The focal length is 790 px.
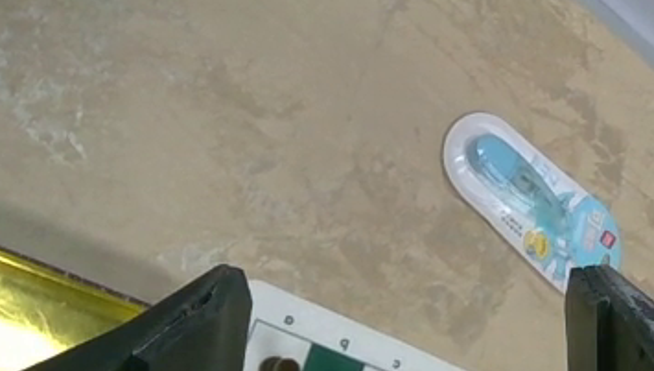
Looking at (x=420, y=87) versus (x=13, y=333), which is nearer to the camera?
(x=13, y=333)

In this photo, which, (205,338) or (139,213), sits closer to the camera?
(205,338)

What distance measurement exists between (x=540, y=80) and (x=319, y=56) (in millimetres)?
179

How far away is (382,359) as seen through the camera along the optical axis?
49.9cm

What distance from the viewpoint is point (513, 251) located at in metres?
0.550

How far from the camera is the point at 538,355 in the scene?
54.1 cm

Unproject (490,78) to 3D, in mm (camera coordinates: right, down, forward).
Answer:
(122, -79, 574)

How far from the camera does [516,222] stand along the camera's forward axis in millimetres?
552

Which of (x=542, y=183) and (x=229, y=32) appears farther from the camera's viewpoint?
(x=542, y=183)

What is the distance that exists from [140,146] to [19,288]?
0.324 ft

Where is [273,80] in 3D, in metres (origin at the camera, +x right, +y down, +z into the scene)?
(-0.032, -0.067, 0.513)

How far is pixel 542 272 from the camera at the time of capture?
0.554 m

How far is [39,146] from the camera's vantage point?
0.458 meters

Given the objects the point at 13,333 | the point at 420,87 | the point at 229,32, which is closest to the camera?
the point at 13,333

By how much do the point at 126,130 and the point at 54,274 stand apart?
0.099 m

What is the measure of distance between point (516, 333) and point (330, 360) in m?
0.137

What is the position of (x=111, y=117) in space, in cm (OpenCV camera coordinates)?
(-11.9, -3.9, 47.4)

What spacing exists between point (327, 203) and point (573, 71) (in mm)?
239

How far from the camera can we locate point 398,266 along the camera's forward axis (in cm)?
51.7

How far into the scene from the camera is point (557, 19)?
2.003 ft

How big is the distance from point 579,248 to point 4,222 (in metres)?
0.373

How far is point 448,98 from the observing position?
55.8 centimetres

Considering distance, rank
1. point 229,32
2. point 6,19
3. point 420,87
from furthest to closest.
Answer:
point 420,87
point 229,32
point 6,19
